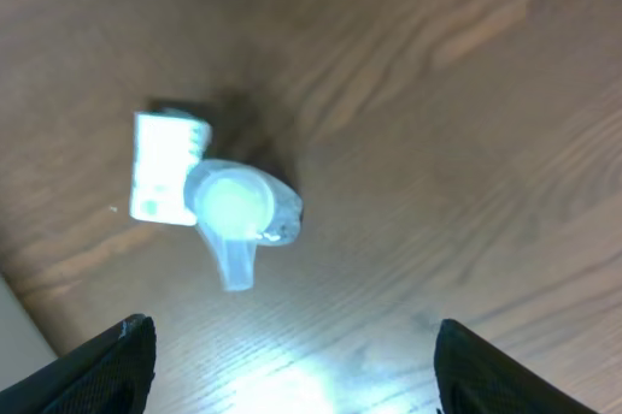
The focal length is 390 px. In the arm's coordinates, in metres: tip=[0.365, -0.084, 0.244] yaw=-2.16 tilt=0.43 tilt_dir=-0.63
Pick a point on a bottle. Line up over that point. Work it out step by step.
Bottle: at (244, 206)
Going straight down, the gripper lands at: (285, 246)
Error right in the image ≈ -0.023 m
Error up in the image ≈ 0.035 m
Image right, in the arm's axes = (cos(yaw), sin(yaw)) = (cos(-2.16), sin(-2.16)) = (-0.556, -0.831)
Image up, in the arm's axes = (-sin(yaw), cos(yaw)) = (0.831, -0.556)
Move = error right * image right + error up * image up = -0.023 * (-0.556, -0.831) + 0.035 * (0.831, -0.556) = (0.042, 0.000) m
Goal = tip + move = (0.365, -0.084) + (0.042, 0.000) = (0.407, -0.084) m
Length of the move = sqrt(0.042^2 + 0.000^2) = 0.042 m
Lined up before moving (within 0.02 m)? 0.042 >= 0.02, so no
